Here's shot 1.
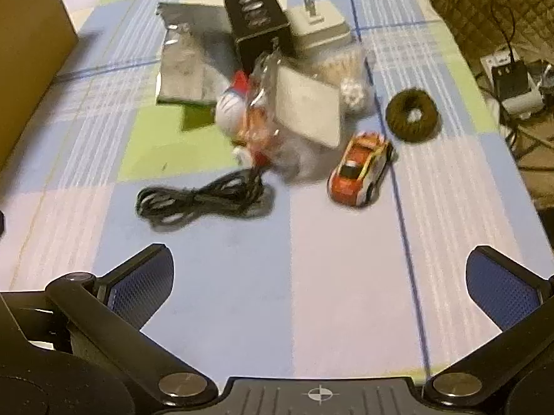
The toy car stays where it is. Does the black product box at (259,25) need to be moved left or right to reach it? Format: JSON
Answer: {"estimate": "right"}
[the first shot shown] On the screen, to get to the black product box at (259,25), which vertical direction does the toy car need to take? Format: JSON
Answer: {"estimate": "up"}
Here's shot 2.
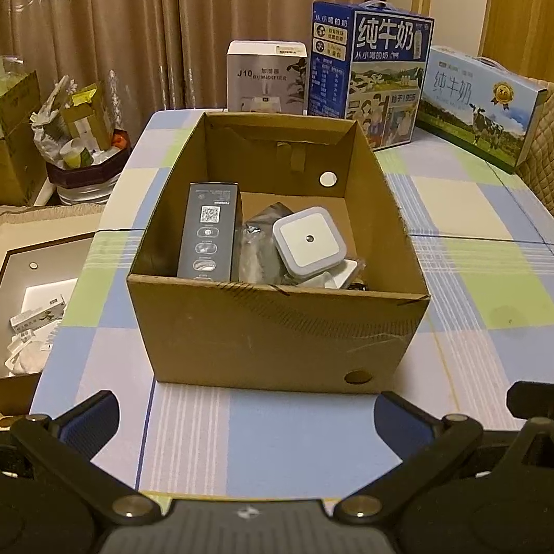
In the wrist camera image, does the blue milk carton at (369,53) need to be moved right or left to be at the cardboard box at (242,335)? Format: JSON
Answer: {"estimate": "left"}
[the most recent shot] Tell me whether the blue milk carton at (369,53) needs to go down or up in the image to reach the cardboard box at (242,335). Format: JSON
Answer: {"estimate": "down"}
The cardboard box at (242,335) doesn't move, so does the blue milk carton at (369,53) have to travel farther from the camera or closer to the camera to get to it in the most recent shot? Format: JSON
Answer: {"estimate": "closer"}
